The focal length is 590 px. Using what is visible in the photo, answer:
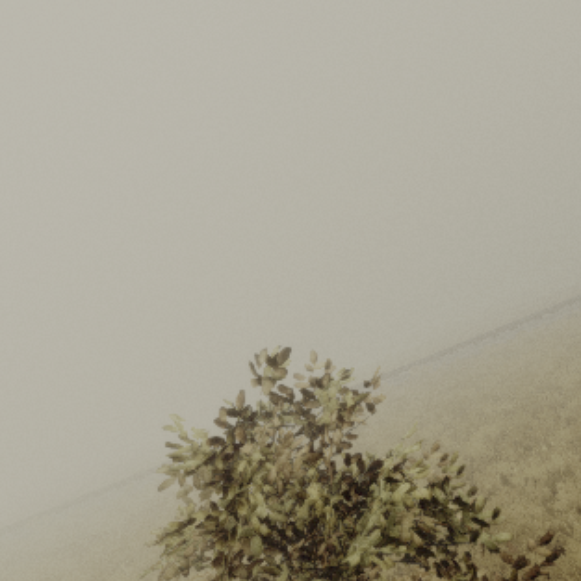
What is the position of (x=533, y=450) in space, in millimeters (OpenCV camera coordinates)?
(4016, 2641, 9033)

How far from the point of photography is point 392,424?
15.2 m

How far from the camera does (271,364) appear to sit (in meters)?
4.45

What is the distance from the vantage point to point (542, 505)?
6.45 meters

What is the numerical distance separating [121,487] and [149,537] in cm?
1578

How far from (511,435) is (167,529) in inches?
266

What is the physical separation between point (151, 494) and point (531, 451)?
18655mm

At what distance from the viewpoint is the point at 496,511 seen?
13.0 feet

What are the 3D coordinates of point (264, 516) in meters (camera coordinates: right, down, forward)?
(-0.16, 1.48, 3.74)

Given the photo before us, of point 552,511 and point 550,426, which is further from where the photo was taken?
point 550,426

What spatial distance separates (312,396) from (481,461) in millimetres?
6733

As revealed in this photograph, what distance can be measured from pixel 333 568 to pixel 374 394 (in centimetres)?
2201

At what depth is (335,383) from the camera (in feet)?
15.8

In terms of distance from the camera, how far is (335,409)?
4.29 m

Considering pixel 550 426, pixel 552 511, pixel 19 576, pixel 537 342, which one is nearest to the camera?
pixel 552 511

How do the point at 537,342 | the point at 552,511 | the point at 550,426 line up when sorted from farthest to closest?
1. the point at 537,342
2. the point at 550,426
3. the point at 552,511

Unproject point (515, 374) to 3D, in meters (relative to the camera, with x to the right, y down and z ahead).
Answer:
(6.54, 2.45, 16.30)

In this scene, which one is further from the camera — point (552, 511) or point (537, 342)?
point (537, 342)

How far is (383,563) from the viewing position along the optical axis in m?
3.94

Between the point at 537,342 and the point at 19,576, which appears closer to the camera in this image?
the point at 19,576
